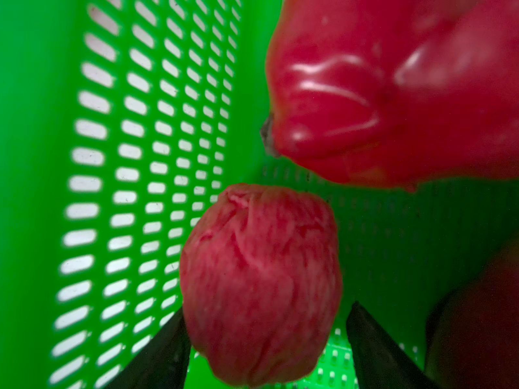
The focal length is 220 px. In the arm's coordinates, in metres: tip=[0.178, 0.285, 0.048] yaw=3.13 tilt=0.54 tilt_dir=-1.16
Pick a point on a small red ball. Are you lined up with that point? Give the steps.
Small red ball: pixel (259, 282)
Going straight down, the gripper lands at: (269, 315)
Gap right in the image ≈ 0.003 m
Gap up in the image ≈ 0.024 m
Image right, in the arm's axes = (cos(yaw), sin(yaw)) = (cos(3.13), sin(3.13)) = (-1.000, 0.012)
Image up, in the arm's axes = (-sin(yaw), cos(yaw)) = (-0.012, -1.000)
Move = gap right · image right + gap up · image up = 0.003 · (-1.000, 0.012) + 0.024 · (-0.012, -1.000) = (-0.003, -0.024) m
Target = tip + move = (0.178, 0.285) + (-0.003, -0.024) = (0.175, 0.261) m
Length of the move = √((-0.003)² + (-0.024)²) = 0.024 m
Lined up (within 0.02 m)? 0.024 ≥ 0.02, so no
